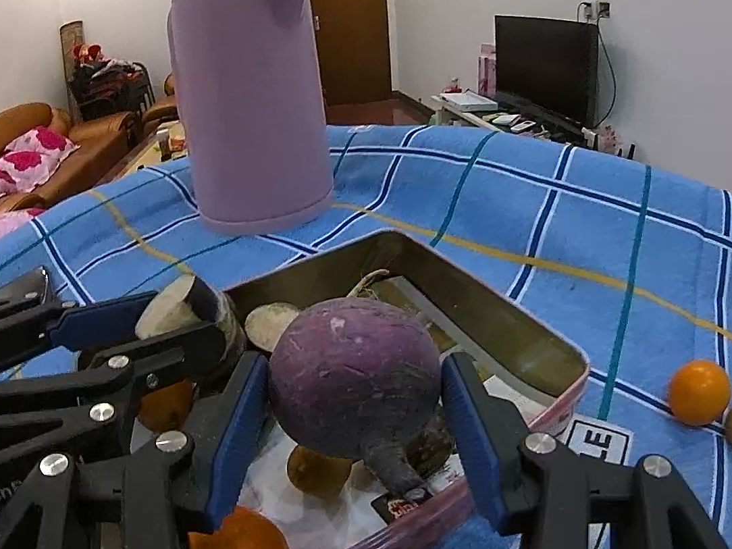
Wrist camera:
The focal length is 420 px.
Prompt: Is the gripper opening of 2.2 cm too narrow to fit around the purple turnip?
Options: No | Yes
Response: Yes

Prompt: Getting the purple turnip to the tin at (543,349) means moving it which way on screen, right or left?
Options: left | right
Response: right

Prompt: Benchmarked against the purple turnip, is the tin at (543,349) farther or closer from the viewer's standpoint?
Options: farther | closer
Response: farther

